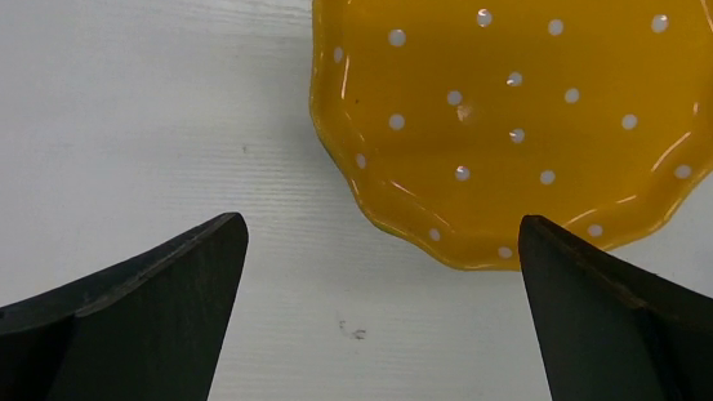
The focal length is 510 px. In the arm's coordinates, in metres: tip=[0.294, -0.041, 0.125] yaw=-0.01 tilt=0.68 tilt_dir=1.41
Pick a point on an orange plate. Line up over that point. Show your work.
Orange plate: pixel (542, 22)
Going straight down, the gripper lands at: (367, 167)
Gap right in the picture ≈ 0.075 m
Gap up in the picture ≈ 0.064 m
Picture right, in the arm's axes = (cos(yaw), sin(yaw)) = (cos(-0.01), sin(-0.01)) = (1.000, -0.010)
Picture up, in the arm's axes = (-sin(yaw), cos(yaw)) = (0.010, 1.000)
Move = gap right × picture right + gap up × picture up = 0.075 × (1.000, -0.010) + 0.064 × (0.010, 1.000) = (0.076, 0.063) m
Target = tip + move = (0.294, -0.041) + (0.076, 0.063) = (0.370, 0.022) m
Length of the move = √(0.076² + 0.063²) = 0.099 m
Lined up before moving (within 0.02 m)? 0.099 ≥ 0.02, so no
